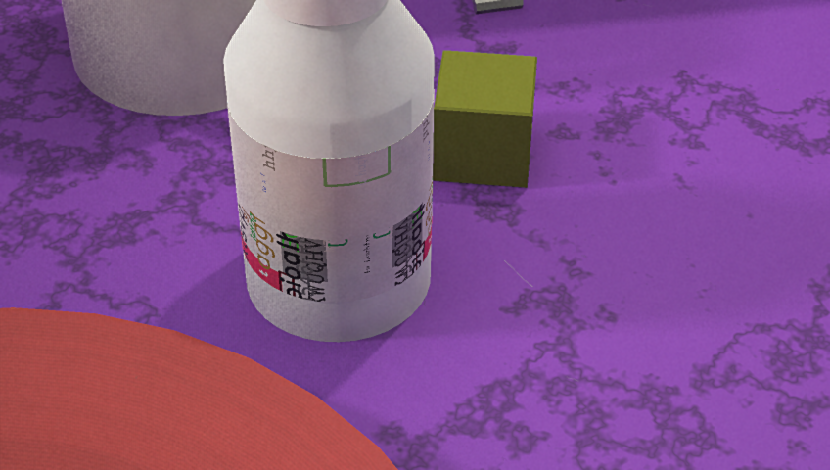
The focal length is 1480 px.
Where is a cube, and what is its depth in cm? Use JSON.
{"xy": [484, 118], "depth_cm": 41.7}
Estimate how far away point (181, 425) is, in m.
0.35
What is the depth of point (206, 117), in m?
0.46
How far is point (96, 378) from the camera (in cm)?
35.6
